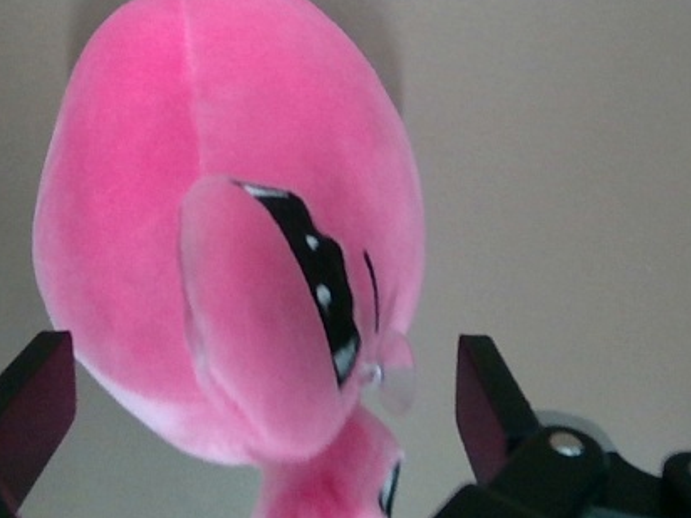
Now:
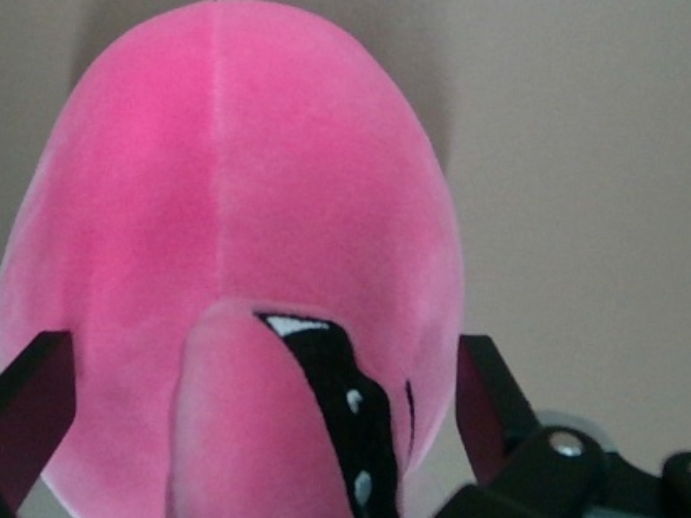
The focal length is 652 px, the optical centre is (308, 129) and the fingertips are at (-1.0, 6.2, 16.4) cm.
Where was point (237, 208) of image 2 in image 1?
[212, 127]
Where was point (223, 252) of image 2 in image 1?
[205, 159]
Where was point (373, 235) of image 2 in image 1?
[323, 138]
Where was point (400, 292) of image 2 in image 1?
[351, 182]
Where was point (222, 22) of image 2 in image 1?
out of view
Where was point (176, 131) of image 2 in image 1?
[159, 78]
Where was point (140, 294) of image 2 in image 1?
[144, 199]
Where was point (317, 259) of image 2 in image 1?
[278, 156]
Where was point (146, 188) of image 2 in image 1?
[140, 123]
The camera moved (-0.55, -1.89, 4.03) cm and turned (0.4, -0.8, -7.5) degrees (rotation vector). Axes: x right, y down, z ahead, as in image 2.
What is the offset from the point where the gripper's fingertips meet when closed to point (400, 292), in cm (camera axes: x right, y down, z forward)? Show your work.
In image 1: (351, 182)
Lens distortion: small
Corrected for the turn = (351, 182) rotated by (-0.4, 0.8, 7.5) degrees = (353, 192)
Parallax in y = 192 - 292 = -100 px
Pixels from centre = 192 - 129 = 63 px
Depth = (focal length * move down - pixels from centre * move ahead) / parallax = (652 * (-1.89) - 63 * 4.03) / (-100) = (-1232.28 - 253.89) / (-100) = -1486.17 / (-100) = 14.9 cm
Right of the camera = (x - centre x) * depth / focal length = (400 - 308) * 14.9 / 652 = 2.1 cm
Down from the camera = (y - centre y) * depth / focal length = (292 - 129) * 14.9 / 652 = 3.7 cm
From the fingertips = (right, down, depth) - fingertips = (2.1, 3.7, 14.9) - (-1.0, 6.2, 16.4) = (3.1, -2.5, -1.5) cm
Would closing now pinch that exact spot? no
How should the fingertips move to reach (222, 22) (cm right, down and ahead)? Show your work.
In image 1: out of view, so can't triangulate
Depth: about 17.8 cm
Right of the camera = (x - centre x) * depth / focal length = (222 - 308) * 17.8 / 652 = -2.3 cm
Down from the camera = (y - centre y) * depth / focal length = (22 - 129) * 17.8 / 652 = -2.9 cm
From the fingertips = (right, down, depth) - fingertips = (-2.3, -2.9, 17.8) - (-1.0, 6.2, 16.4) = (-1.3, -9.1, 1.4) cm
Would closing now pinch that exact spot? no
